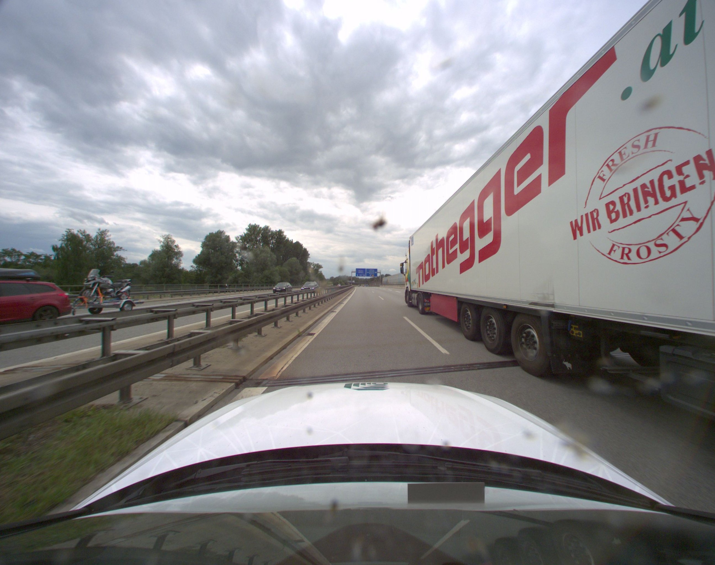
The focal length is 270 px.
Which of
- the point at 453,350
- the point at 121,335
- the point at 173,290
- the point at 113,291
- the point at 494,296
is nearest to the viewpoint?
the point at 494,296

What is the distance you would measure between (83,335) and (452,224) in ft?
26.5

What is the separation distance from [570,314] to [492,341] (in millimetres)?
2396

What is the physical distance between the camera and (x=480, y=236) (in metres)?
5.84

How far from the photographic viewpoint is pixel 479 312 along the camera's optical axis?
6.23m

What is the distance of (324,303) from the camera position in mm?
18319

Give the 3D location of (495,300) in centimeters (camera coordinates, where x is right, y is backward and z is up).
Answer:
(258, -518, -38)

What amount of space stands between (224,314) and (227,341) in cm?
733

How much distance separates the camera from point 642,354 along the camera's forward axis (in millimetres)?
2653

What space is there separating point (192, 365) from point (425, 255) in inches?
349

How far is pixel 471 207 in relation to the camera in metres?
6.26

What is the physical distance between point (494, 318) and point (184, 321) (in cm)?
950

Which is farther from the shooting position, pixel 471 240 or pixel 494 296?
pixel 471 240

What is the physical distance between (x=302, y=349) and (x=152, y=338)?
3.24 metres

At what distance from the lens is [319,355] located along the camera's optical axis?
19.1 ft

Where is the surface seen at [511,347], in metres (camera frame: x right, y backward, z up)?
(2.70, -4.88, -1.19)

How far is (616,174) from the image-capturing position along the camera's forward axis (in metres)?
2.67

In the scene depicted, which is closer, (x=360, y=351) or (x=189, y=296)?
(x=360, y=351)

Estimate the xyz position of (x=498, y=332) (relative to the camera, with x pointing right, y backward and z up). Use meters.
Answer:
(2.77, -5.46, -1.04)

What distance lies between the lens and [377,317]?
12.1 m

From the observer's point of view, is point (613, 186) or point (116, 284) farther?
point (116, 284)

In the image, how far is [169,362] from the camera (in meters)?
3.32

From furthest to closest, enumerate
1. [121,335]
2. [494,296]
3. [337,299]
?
1. [337,299]
2. [121,335]
3. [494,296]
